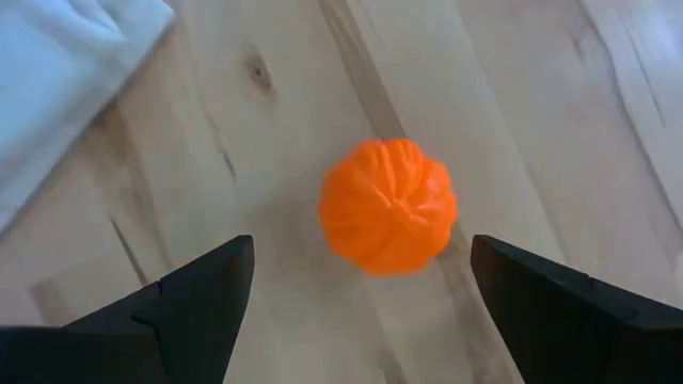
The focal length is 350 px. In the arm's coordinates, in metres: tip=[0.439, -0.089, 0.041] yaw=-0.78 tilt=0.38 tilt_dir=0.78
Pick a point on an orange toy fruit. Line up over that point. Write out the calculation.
Orange toy fruit: at (387, 211)
Spot straight below the gripper: (371, 245)
Offset right in the picture ≈ 0.004 m
Offset up in the picture ≈ 0.011 m
Picture right, in the arm's axes = (cos(yaw), sin(yaw)) = (cos(-0.78), sin(-0.78)) = (0.711, -0.703)
Picture up, in the arm's axes = (-sin(yaw), cos(yaw)) = (0.703, 0.711)
Move = offset right × picture right + offset up × picture up = 0.004 × (0.711, -0.703) + 0.011 × (0.703, 0.711) = (0.011, 0.005) m
Target = tip + move = (0.439, -0.089) + (0.011, 0.005) = (0.450, -0.084) m
Length of the move = √(0.011² + 0.005²) = 0.012 m
Lined up already (within 0.02 m)? 0.012 < 0.02, so yes
